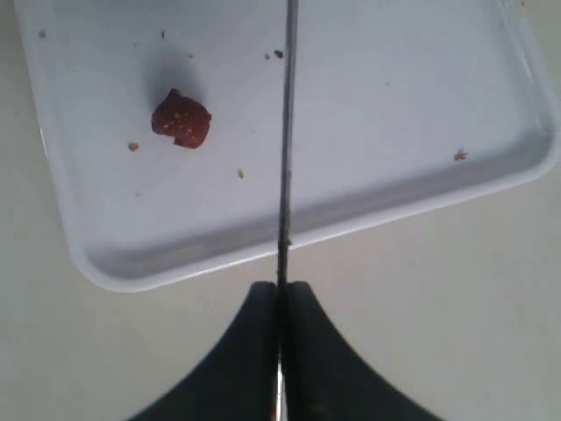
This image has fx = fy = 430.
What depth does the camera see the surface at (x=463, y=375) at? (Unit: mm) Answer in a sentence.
The range from the camera to the surface at (x=463, y=375) is 216 mm.
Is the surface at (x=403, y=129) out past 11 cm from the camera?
Yes.
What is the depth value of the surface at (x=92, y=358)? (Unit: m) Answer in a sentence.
The distance between the lens and the surface at (x=92, y=358) is 0.207 m.
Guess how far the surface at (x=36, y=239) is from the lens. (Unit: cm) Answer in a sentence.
The estimated depth of the surface at (x=36, y=239) from the camera is 21.4 cm.
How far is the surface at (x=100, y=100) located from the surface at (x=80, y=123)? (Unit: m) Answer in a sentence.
The 3D distance between the surface at (x=100, y=100) and the surface at (x=80, y=123) comes to 0.016 m.
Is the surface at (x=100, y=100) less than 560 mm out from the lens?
Yes.
